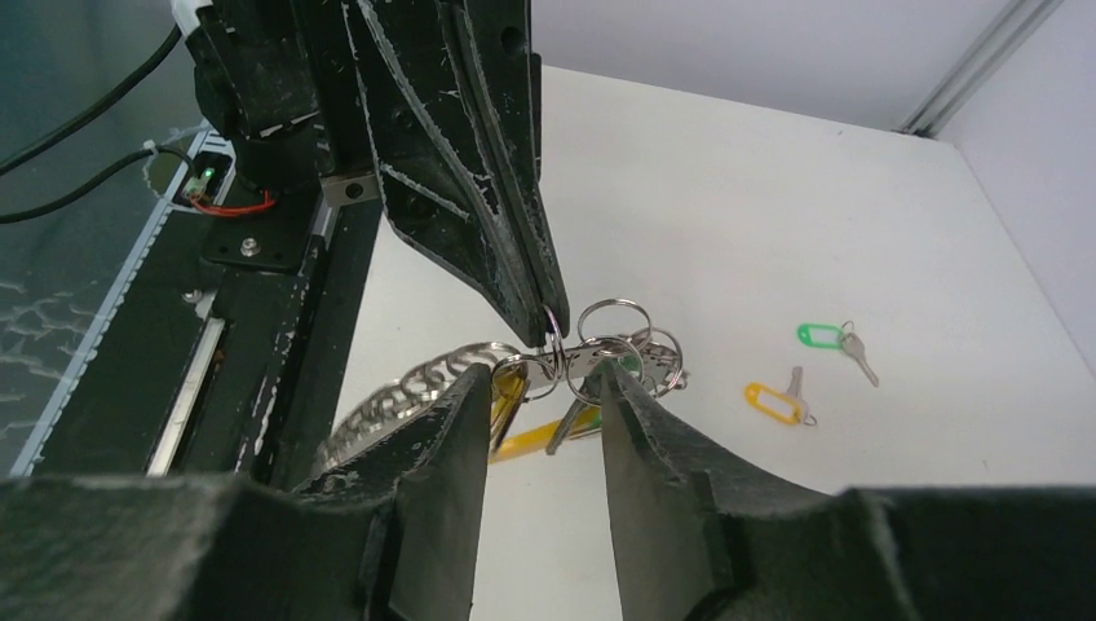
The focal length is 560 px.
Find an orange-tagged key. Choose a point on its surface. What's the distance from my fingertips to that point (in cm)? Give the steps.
Where the fingertips would meet: pixel (545, 375), depth ≈ 14.9 cm
Orange-tagged key: pixel (767, 400), depth ≈ 45.5 cm
Ahead = object depth - fingertip depth = 45.5 - 14.9 = 30.6 cm
Right of the fingertips ≈ 17.7 cm
Down from the fingertips ≈ 5.6 cm
Distance = √(ahead² + right² + down²) = √(30.6² + 17.7² + 5.6²) = 35.8 cm
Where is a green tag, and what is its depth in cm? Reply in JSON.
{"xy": [820, 335], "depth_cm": 50.4}
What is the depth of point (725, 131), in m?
0.647
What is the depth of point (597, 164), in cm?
57.1
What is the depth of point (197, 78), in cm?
36.4
